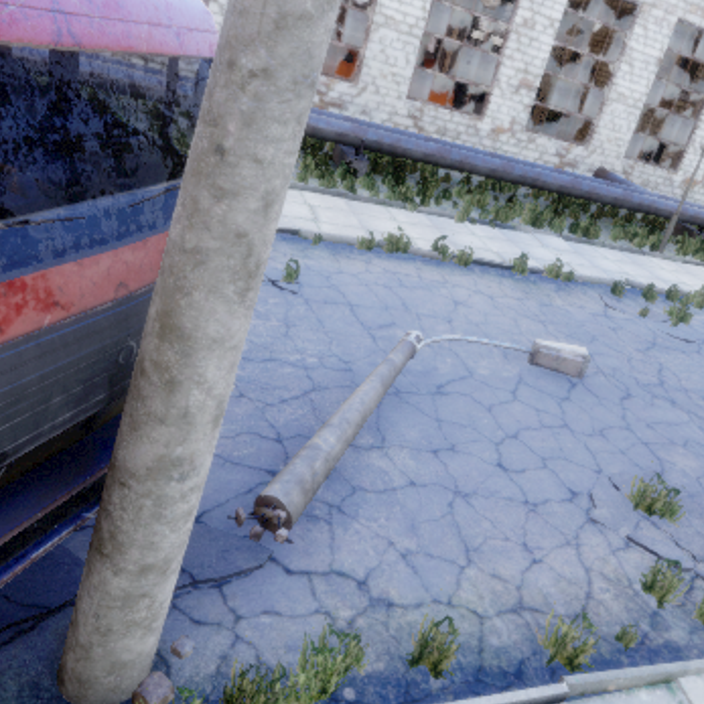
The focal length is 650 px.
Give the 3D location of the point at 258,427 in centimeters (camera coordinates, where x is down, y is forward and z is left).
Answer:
(72, 673, 86)

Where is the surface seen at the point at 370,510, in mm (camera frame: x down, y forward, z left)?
(1405, 5973, -208)

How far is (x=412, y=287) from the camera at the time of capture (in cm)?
1102

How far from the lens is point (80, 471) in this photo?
12.3 feet

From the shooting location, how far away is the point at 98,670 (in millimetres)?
3974

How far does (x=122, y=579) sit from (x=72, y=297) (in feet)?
4.89

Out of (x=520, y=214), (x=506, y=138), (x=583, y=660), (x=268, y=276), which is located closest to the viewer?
(x=583, y=660)

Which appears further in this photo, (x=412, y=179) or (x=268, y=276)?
(x=412, y=179)

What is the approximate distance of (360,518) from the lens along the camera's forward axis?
5860 millimetres

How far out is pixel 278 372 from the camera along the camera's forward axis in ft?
25.3

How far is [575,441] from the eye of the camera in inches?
304

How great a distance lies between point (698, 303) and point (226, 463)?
12.4 meters

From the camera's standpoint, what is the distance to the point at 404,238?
43.8 feet

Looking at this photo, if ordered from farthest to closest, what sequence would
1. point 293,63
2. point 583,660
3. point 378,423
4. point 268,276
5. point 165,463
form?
point 268,276, point 378,423, point 583,660, point 165,463, point 293,63

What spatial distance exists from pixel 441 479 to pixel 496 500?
58cm

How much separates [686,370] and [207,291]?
1002 cm

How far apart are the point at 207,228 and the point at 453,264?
10175mm

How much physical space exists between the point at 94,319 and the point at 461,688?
3.40 meters

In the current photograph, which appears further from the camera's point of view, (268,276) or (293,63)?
(268,276)

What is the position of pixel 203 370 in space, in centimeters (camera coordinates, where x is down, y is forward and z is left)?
(7, 315, 65)

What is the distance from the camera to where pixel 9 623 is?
4416 millimetres

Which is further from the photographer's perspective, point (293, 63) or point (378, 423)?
point (378, 423)

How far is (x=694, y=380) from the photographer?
10272 mm
